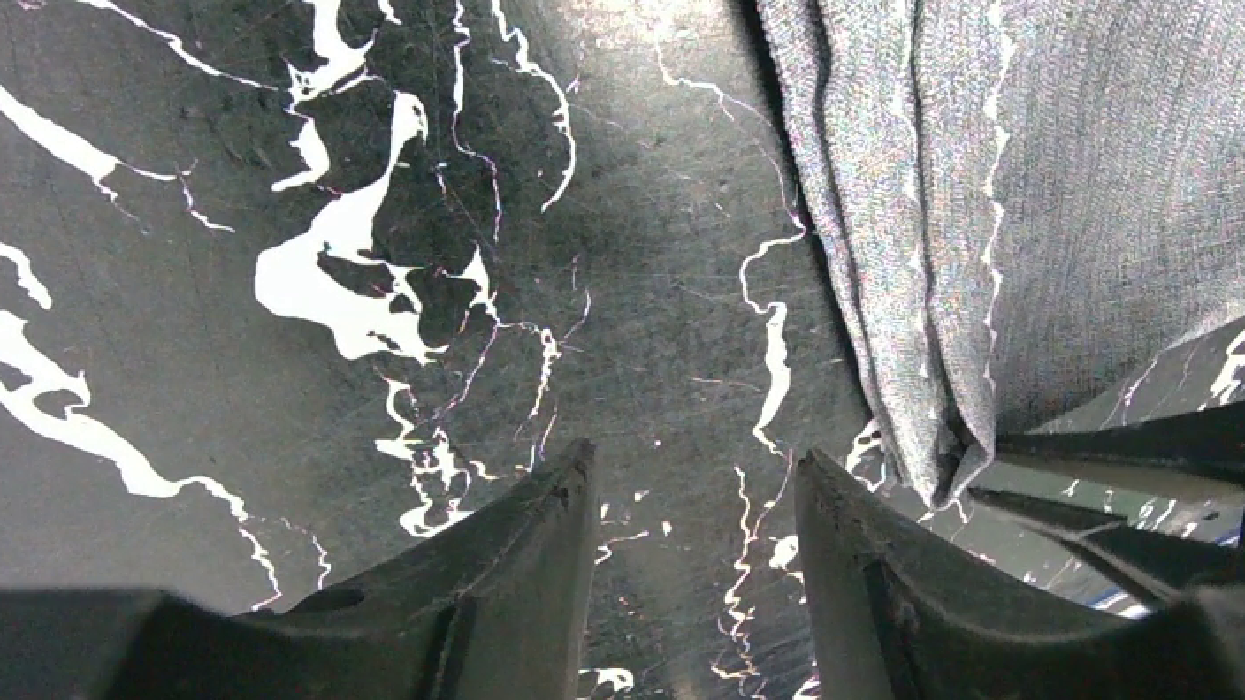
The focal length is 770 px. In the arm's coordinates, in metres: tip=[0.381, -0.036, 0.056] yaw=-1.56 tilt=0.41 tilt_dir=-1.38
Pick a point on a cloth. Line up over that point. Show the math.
Cloth: at (1129, 124)
Spot straight below the gripper: (626, 320)
Offset right in the image ≈ 0.134 m
Offset up in the image ≈ 0.024 m
Image right, in the arm's axes = (cos(yaw), sin(yaw)) = (cos(-1.56), sin(-1.56)) = (0.011, -1.000)
Image up, in the arm's axes = (-sin(yaw), cos(yaw)) = (1.000, 0.011)
Move = offset right * image right + offset up * image up = 0.134 * (0.011, -1.000) + 0.024 * (1.000, 0.011) = (0.025, -0.134) m
Goal = tip + move = (0.381, -0.036) + (0.025, -0.134) = (0.406, -0.170) m
Length of the move = sqrt(0.025^2 + (-0.134)^2) = 0.136 m
Already lined up (within 0.02 m)? 0.136 >= 0.02, so no
